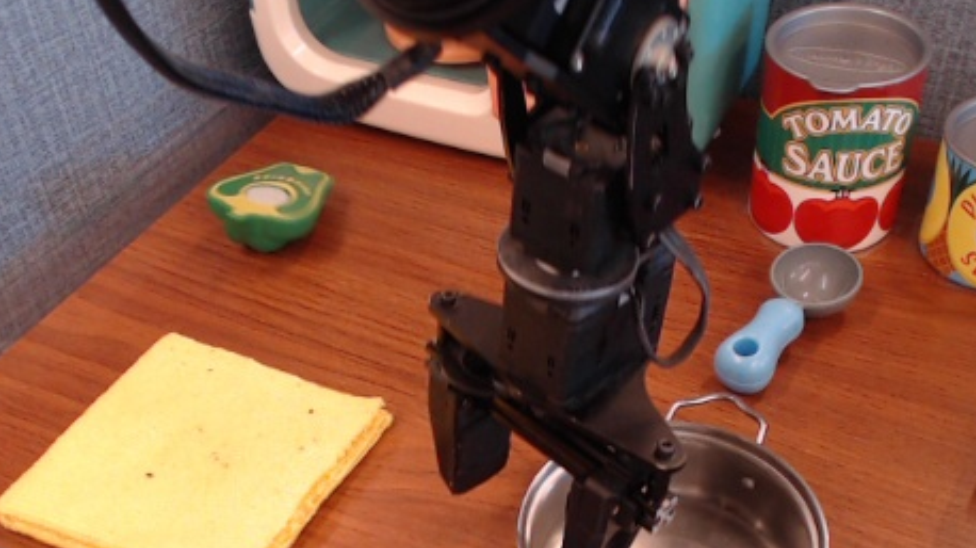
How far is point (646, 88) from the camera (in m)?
0.307
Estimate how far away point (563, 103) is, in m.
0.362
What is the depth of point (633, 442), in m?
0.374
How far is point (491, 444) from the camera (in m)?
0.444
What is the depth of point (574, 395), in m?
0.383
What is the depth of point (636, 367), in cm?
39.9
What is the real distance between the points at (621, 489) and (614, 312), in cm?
5.2
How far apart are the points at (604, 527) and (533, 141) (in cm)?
11.7
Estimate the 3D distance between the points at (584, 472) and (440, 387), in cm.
6.0
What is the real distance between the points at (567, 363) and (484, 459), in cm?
8.5
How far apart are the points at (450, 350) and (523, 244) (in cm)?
6.9
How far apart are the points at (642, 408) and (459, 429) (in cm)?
6.9
